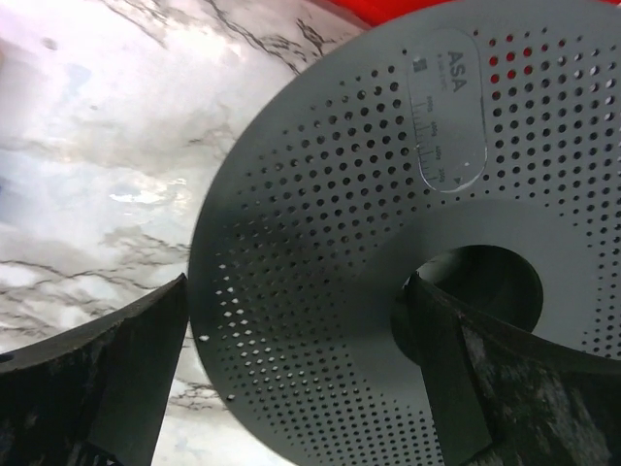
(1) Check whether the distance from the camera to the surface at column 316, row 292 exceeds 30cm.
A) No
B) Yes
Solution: A
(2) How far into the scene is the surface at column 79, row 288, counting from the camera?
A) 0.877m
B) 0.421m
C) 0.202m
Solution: C
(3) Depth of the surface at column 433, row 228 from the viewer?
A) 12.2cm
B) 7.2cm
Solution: A
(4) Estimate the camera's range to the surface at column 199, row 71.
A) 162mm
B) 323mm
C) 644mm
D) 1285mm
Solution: A
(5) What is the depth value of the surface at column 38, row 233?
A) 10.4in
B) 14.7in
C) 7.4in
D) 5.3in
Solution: C
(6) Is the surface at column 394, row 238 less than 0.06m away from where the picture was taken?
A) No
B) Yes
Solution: A
